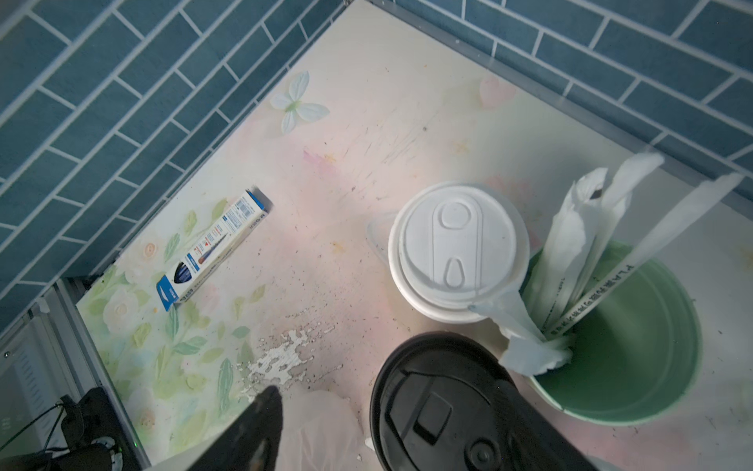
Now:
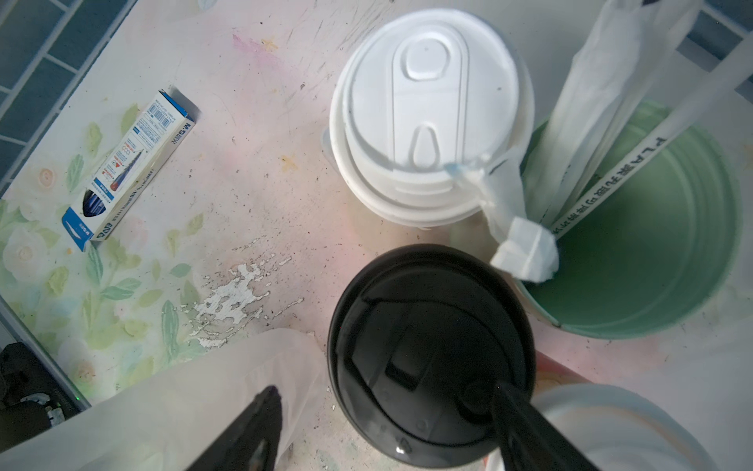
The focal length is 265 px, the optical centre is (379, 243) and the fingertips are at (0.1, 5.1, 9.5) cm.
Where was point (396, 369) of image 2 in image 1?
[421, 427]
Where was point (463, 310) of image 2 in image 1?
[473, 388]
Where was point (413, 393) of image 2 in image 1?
[433, 447]
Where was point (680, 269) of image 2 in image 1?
[666, 368]
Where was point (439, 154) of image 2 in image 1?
[464, 278]
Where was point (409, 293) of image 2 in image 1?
[433, 369]
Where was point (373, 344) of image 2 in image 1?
[405, 405]
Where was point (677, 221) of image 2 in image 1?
[659, 327]
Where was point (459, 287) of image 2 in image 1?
[471, 370]
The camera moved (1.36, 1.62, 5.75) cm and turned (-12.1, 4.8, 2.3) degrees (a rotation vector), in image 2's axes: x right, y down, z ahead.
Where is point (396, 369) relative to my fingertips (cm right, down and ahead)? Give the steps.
In image 1: (421, 427)
Lens distortion: small
Corrected for the turn = (421, 427) rotated by (12.1, -4.8, -2.3) degrees = (401, 351)
Shift in y = 351 - 369 = -18 px
Pixels from centre = 351 - 243 = 108 px
Depth = (focal length * move down - pixels from centre * move ahead) / shift = (265 * 1.62 - 108 * 5.75) / (-18) = (429.3 - 621) / (-18) = -191.7 / (-18) = 10.6 cm
Right of the camera ≈ 0.7 cm
Down from the camera ≈ 4.7 cm
Offset = (right, down, depth) - fingertips = (0.7, 4.7, 10.6) - (0.1, 5.1, 9.5) = (0.6, -0.4, 1.1) cm
Between the fingers? maybe
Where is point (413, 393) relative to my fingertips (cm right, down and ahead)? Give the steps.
In image 1: (433, 447)
Lens distortion: small, but non-square pixels can throw off triangulation
Depth ≈ 10.2 cm
Right of the camera ≈ 1.3 cm
Down from the camera ≈ 5.3 cm
Offset = (right, down, depth) - fingertips = (1.3, 5.3, 10.2) - (0.1, 5.1, 9.5) = (1.2, 0.2, 0.7) cm
Between the fingers? yes
